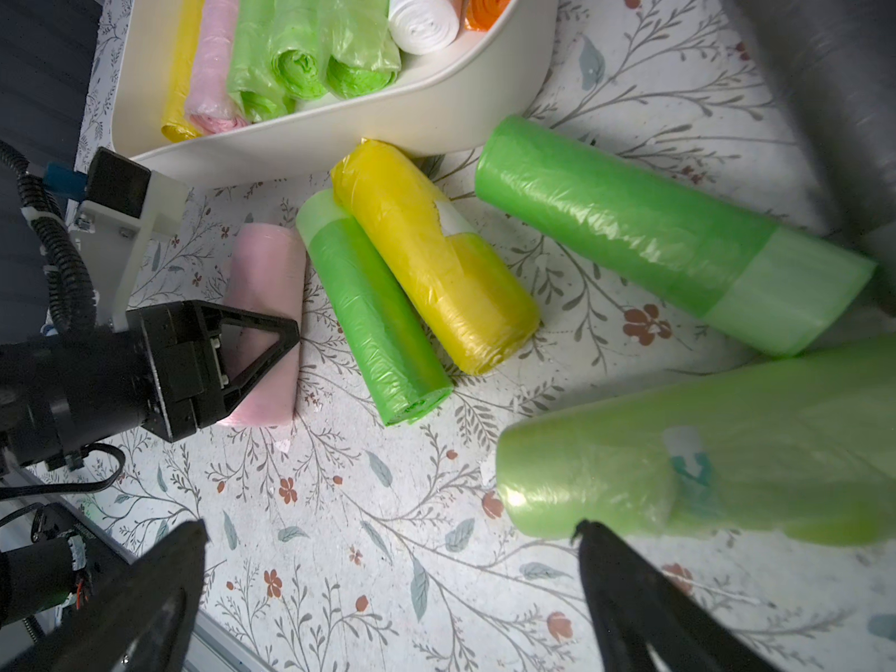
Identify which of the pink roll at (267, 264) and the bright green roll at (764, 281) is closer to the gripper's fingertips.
bright green roll
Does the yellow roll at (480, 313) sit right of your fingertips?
yes
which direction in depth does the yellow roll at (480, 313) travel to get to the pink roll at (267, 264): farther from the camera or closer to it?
farther
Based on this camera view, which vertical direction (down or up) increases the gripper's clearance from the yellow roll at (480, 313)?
down
